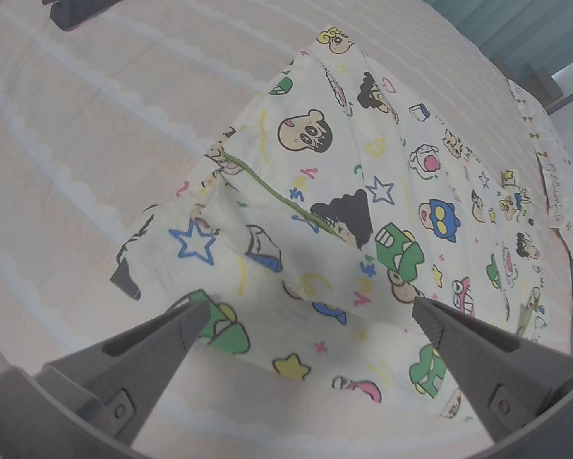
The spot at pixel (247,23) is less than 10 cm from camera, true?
no
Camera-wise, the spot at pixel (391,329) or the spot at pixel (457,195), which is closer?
Of the spot at pixel (391,329) and the spot at pixel (457,195), nearest the camera position is the spot at pixel (391,329).
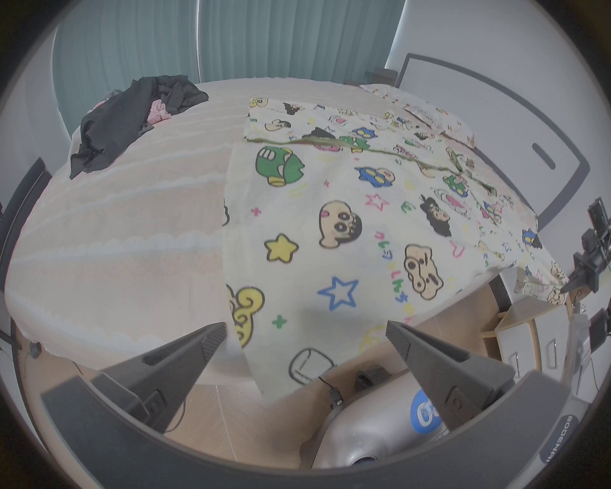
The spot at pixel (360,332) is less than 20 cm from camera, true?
yes
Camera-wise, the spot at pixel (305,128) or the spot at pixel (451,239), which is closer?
Of the spot at pixel (305,128) and the spot at pixel (451,239), nearest the camera position is the spot at pixel (451,239).
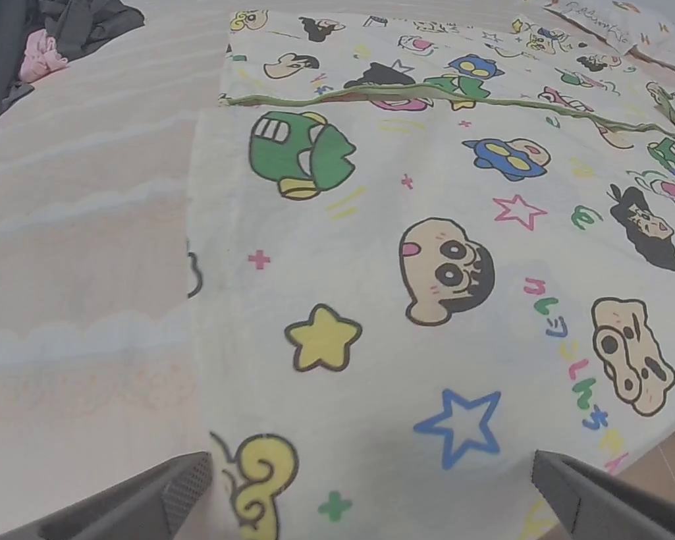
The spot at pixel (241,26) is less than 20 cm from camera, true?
no
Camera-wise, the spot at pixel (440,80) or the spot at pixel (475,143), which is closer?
Of the spot at pixel (440,80) and the spot at pixel (475,143), nearest the camera position is the spot at pixel (475,143).
